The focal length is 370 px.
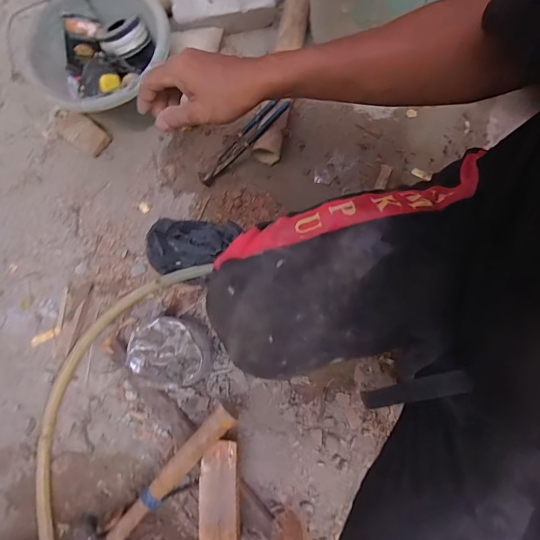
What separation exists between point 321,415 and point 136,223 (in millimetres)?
493

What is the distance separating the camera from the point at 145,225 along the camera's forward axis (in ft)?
2.37

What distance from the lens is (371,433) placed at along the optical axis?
2.053 feet

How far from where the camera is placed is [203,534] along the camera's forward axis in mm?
564

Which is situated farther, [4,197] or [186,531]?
[4,197]

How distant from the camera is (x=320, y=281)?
0.949ft

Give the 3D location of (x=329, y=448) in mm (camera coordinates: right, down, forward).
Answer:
(100, 300, 628)

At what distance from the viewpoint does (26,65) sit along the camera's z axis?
66.0cm

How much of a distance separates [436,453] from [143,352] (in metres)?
0.43

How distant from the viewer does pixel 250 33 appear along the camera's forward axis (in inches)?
30.67

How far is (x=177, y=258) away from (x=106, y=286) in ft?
0.47

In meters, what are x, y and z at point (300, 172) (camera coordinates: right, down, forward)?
(0.060, -0.191, 0.723)

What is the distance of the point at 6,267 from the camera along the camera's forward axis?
0.72 m

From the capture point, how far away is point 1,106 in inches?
31.07

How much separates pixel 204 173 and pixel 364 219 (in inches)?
18.51

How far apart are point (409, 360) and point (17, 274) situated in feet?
2.34

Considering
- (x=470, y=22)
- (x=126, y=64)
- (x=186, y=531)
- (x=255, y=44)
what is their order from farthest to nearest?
(x=255, y=44) → (x=126, y=64) → (x=186, y=531) → (x=470, y=22)

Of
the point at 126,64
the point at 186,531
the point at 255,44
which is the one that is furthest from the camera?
the point at 255,44

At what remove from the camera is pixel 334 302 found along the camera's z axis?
29.0 cm

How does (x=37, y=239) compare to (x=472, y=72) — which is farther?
(x=37, y=239)

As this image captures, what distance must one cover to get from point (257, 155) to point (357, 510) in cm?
59.4

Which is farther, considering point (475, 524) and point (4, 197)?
point (4, 197)

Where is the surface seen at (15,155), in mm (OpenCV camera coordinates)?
(-524, -237, 767)
